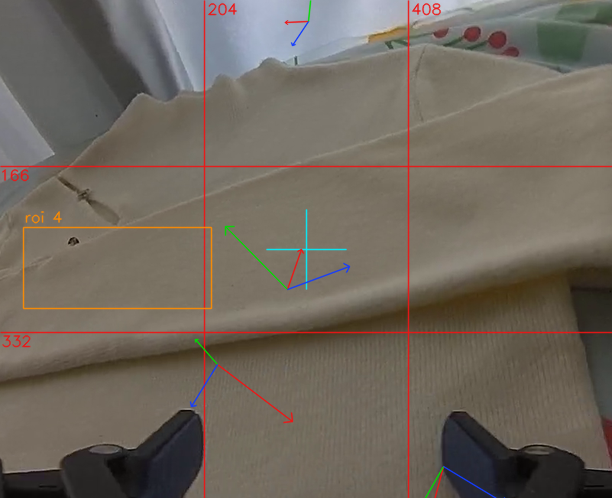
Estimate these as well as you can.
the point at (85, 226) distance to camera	14 in
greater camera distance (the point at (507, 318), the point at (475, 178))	the point at (475, 178)
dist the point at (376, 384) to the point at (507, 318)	2 in
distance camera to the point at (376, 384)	7 in
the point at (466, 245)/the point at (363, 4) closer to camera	the point at (466, 245)
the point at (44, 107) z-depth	19 in
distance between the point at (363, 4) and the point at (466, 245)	12 in
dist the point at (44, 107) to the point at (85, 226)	8 in
